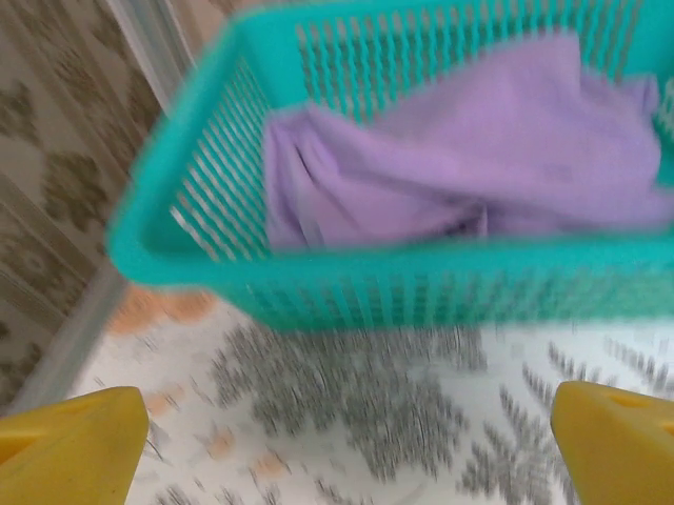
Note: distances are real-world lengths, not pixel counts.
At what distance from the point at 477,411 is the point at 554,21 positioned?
0.935 feet

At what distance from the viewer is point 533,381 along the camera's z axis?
210mm

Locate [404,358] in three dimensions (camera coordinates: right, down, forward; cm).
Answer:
(3.6, 5.9, 22.9)

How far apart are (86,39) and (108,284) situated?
0.221 metres

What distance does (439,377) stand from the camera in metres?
0.219

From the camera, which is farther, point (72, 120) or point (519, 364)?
point (72, 120)

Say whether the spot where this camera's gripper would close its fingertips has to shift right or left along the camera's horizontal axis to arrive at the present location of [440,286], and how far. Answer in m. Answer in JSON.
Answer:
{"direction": "right", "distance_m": 0.041}

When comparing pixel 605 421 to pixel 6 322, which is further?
pixel 6 322

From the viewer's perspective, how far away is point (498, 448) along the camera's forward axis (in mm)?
193

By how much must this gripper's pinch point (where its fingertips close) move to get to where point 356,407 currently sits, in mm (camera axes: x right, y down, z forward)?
(7, 47, 121)

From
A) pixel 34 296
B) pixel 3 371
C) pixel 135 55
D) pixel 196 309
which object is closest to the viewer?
pixel 196 309

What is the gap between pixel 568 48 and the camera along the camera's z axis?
0.270 meters

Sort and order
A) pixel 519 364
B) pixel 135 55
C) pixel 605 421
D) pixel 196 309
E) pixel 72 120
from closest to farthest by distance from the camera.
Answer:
pixel 605 421
pixel 519 364
pixel 196 309
pixel 72 120
pixel 135 55

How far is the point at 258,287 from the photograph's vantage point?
17.5cm

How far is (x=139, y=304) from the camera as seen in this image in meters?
0.279

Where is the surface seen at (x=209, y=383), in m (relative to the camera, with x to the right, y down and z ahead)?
(-0.076, 0.075, 0.235)

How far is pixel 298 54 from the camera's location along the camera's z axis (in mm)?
330

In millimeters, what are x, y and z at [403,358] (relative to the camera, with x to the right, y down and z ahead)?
(35, 59, 229)

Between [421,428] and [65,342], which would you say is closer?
[421,428]

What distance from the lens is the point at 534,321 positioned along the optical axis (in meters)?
0.225

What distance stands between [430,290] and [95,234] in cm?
32.2

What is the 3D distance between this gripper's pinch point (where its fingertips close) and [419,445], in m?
0.126

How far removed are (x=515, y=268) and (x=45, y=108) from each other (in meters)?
0.360

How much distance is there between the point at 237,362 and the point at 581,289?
185mm

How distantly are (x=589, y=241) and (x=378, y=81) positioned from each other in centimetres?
25.8

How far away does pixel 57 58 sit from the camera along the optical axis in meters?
0.325

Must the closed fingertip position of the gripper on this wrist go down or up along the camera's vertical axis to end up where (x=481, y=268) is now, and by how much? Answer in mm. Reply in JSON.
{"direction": "up", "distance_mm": 29}
